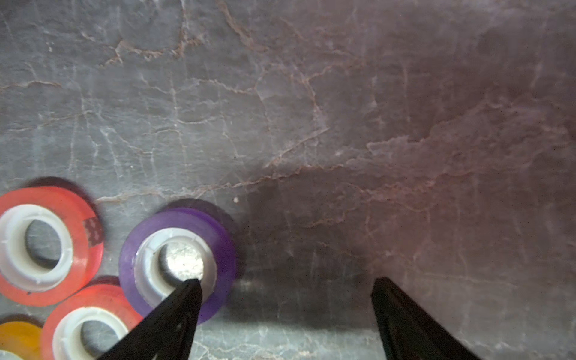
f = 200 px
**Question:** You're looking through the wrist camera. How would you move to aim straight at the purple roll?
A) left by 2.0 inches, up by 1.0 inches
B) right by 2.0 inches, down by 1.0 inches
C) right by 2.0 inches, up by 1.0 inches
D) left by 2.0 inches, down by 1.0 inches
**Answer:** A

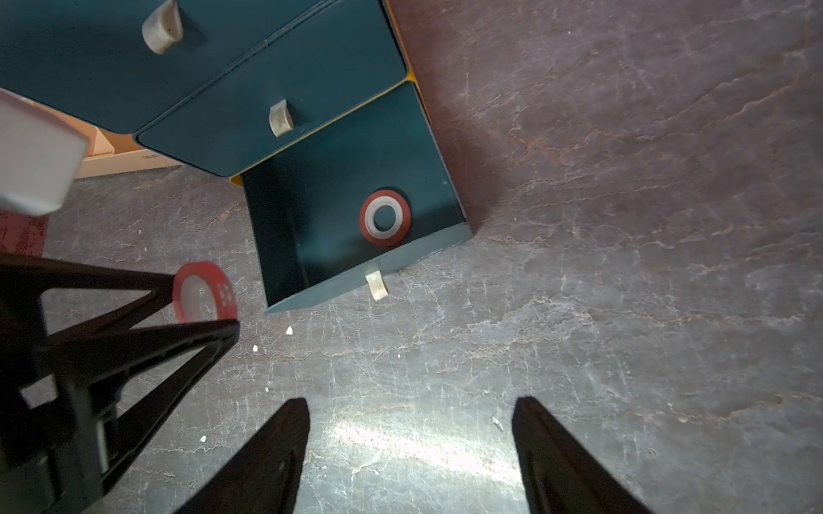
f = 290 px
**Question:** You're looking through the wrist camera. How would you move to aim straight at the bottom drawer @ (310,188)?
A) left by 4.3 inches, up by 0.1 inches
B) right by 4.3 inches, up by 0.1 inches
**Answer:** A

